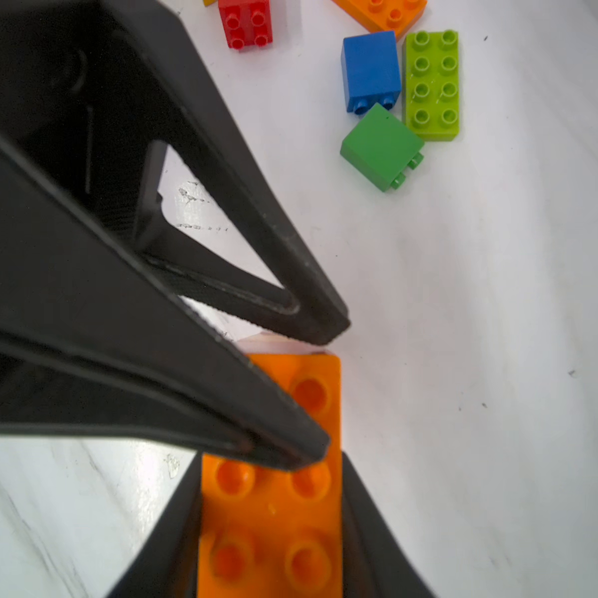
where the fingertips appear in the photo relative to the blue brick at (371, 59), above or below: Below.
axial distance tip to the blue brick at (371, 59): 0.179 metres.
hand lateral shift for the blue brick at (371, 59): Right 0.061 metres.
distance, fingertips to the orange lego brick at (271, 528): 0.027 metres.
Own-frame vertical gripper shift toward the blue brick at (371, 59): Up.
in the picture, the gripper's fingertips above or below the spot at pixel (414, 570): Above.
